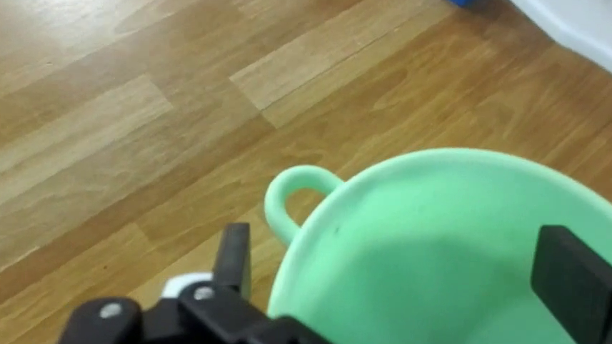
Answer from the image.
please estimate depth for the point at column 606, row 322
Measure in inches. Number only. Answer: 5.0
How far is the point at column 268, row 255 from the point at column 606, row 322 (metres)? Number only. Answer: 0.137
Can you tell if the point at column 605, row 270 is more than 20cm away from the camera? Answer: No
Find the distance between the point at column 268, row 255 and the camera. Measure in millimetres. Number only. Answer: 230
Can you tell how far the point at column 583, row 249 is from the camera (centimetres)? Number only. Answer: 14.0
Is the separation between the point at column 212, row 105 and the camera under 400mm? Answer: Yes
